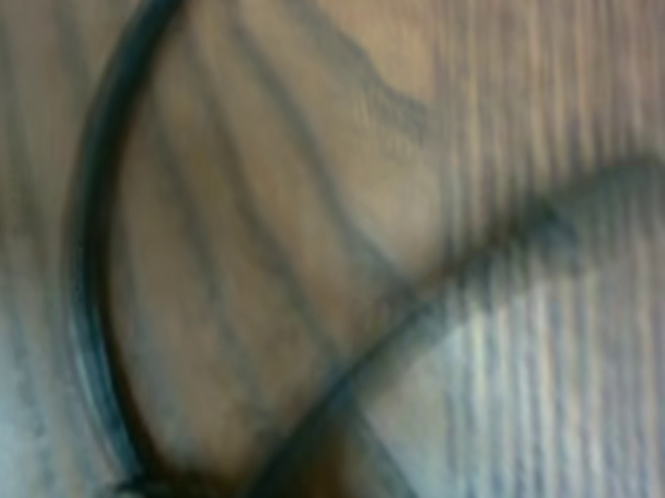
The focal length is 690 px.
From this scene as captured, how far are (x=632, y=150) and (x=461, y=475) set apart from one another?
56 mm

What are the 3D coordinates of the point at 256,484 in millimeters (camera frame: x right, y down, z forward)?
(-11, 34, 98)

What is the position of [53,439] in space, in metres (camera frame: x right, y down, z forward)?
(-0.040, 0.028, 0.093)

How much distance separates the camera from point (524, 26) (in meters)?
0.11

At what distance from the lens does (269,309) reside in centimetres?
10.1

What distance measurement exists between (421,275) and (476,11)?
4.2cm

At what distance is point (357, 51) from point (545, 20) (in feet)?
0.10

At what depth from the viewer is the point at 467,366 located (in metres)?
0.11

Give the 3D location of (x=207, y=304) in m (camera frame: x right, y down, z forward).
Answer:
(-0.019, 0.008, 0.100)

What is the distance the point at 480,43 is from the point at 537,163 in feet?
0.07

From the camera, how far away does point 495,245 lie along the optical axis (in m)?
0.11

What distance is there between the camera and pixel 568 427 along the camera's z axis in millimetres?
107

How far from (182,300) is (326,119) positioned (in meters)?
0.04

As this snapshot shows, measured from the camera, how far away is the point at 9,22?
0.10m

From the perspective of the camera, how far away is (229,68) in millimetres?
104

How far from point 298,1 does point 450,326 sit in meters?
0.05

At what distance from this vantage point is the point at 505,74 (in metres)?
0.11

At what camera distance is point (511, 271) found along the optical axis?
10.8 centimetres
